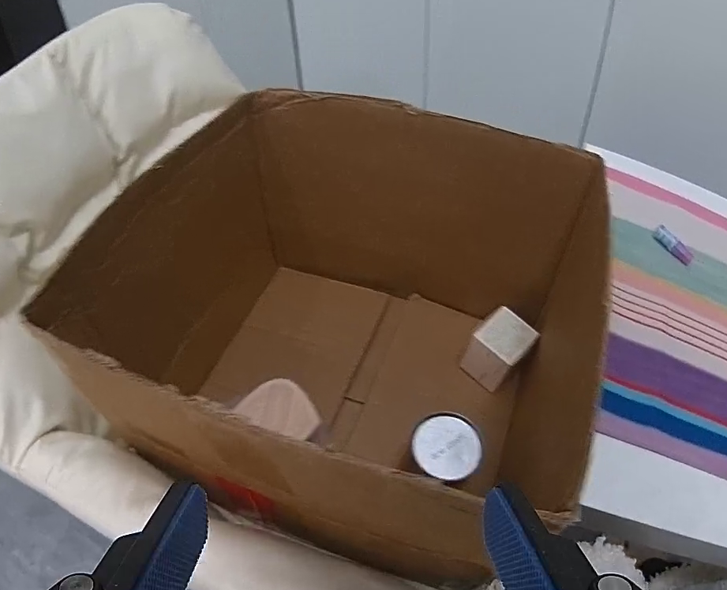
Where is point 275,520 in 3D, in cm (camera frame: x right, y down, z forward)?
(-6.2, 15.8, 31.2)

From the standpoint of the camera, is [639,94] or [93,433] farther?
[639,94]

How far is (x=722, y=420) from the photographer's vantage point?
359mm

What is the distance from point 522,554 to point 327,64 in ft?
5.067

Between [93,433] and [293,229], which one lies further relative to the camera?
[293,229]

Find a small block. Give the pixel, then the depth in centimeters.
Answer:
[499, 345], 40.3 centimeters

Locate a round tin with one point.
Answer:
(447, 448)

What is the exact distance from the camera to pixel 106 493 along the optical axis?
10.35 inches

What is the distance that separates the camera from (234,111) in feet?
1.221

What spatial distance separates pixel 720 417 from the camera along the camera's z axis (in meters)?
0.360

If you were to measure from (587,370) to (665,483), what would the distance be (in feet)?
0.691

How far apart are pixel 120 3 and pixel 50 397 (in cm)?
85.8

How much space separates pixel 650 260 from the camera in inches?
19.33

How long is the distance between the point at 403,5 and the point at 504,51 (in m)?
0.294

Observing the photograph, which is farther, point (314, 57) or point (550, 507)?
point (314, 57)

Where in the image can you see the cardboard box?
(316, 487)

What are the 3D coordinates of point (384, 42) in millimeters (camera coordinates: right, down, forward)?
(67, -736, 1273)

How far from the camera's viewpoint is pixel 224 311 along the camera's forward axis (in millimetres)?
458

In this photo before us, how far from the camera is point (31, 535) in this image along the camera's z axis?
69.3 centimetres

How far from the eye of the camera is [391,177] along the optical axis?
40.2 cm
